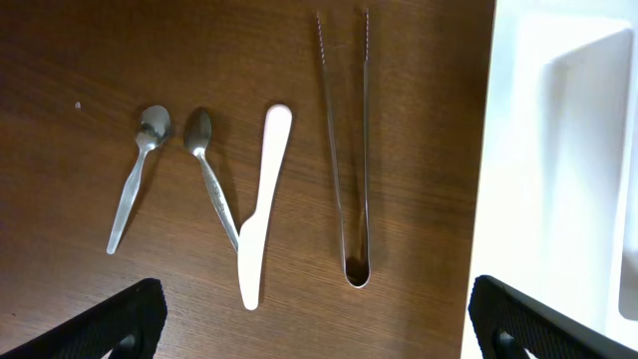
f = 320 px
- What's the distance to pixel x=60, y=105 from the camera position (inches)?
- About 11.6in
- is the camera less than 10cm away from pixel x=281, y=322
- No
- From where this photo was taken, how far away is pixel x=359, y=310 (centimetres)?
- About 27.0cm
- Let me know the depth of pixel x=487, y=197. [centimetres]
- About 21.8cm
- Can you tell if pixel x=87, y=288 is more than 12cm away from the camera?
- Yes
